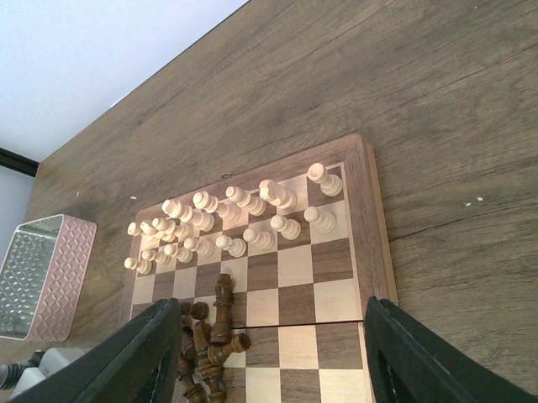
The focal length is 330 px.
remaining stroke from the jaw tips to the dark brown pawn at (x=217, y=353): 0.105 m
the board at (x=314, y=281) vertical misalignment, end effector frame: down by 0.084 m
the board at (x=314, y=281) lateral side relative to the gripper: right
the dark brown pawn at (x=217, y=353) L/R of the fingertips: left
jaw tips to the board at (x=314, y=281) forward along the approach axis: 0.122 m
